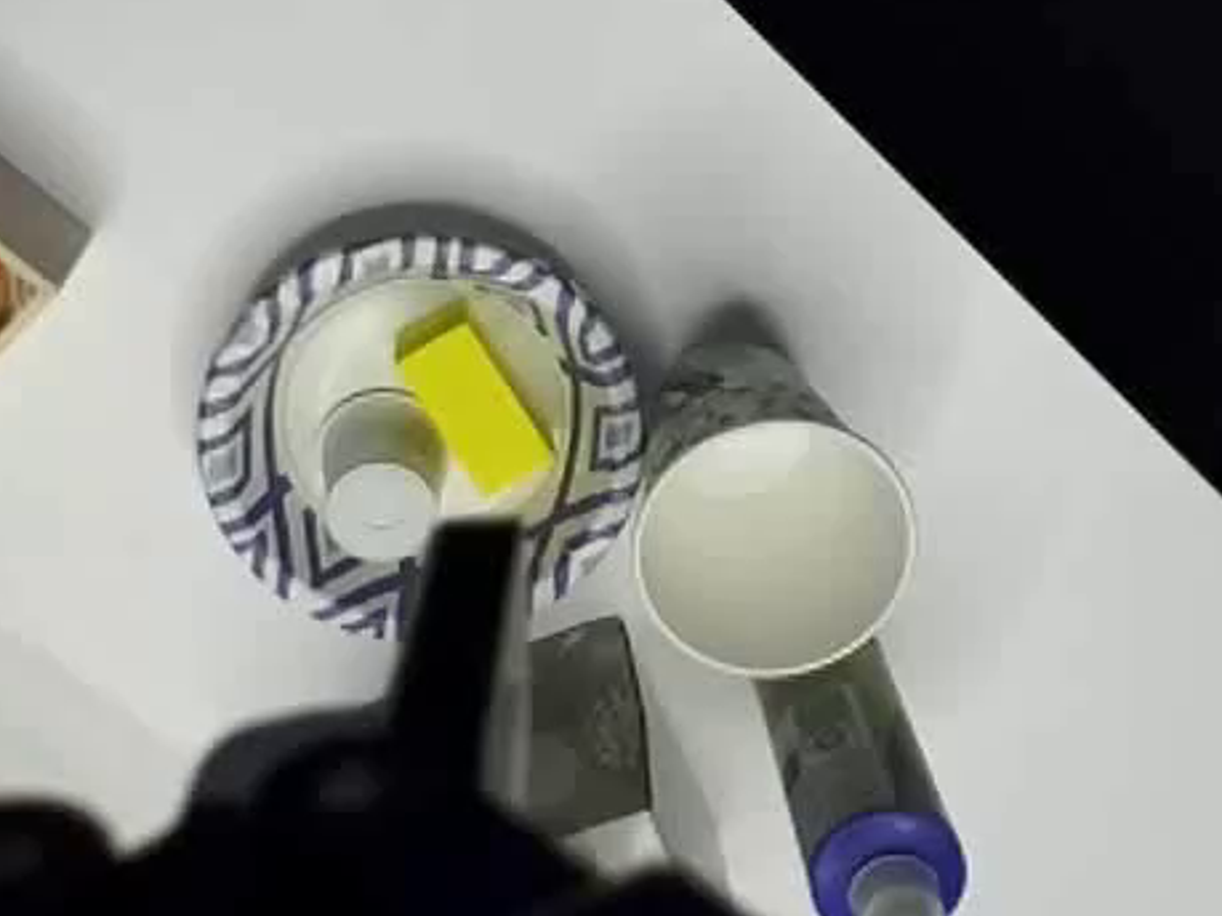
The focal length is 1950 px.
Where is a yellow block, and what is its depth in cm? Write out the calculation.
Location: (453, 374)
Opposite edges: (421, 323), (521, 483)
Span in pixels = √((521 - 421)² + (483 - 323)²) = 189 px
Real span ≈ 6.7 cm
Distance = focal length · real span / span in pixels = 1950 · 6.7 / 189 = 69.1 cm
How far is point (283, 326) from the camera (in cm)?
67.3
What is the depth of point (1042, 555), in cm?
75.3
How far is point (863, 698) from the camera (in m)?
0.683
